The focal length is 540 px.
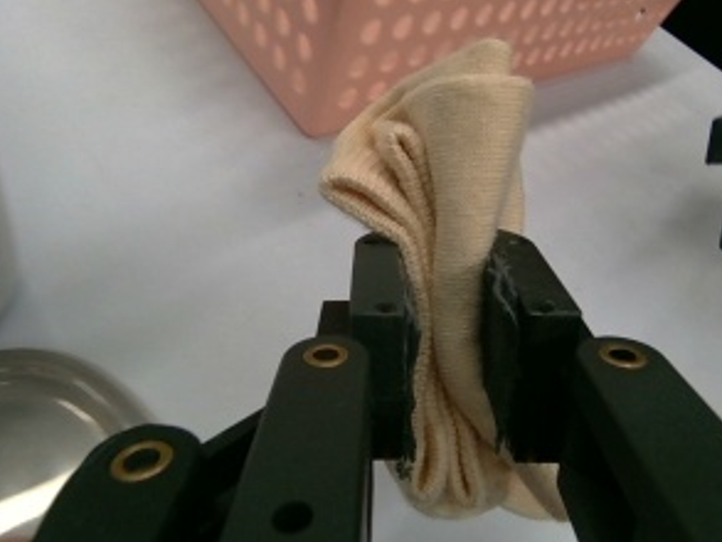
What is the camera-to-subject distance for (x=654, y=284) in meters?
0.236

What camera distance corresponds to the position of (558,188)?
25.5cm

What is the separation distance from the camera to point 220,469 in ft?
0.216

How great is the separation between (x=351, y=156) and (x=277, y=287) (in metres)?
0.092

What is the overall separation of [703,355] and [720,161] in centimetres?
10.1

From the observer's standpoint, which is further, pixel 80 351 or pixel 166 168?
pixel 166 168

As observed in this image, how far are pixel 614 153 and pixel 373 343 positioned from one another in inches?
10.29

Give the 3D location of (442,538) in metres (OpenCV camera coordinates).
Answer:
(0.023, 0.077, 0.153)

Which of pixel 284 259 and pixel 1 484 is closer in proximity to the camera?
pixel 1 484

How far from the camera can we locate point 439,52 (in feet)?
0.728

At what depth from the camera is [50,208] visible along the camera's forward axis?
0.179 meters

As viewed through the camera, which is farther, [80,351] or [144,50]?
[144,50]

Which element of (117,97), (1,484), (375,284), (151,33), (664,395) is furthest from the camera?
(151,33)

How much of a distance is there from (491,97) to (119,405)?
0.410 ft

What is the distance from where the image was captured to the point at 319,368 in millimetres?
68

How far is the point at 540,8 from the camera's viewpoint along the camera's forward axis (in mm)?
236

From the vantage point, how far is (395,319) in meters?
0.075

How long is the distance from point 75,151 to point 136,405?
98 mm

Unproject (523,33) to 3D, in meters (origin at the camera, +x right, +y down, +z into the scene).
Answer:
(0.077, -0.112, 0.247)

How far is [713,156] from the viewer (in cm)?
25.3

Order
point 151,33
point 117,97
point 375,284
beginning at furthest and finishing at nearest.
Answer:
1. point 151,33
2. point 117,97
3. point 375,284

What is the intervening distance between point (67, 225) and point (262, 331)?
0.235ft

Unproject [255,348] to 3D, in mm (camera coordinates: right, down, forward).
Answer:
(-33, 24, 170)
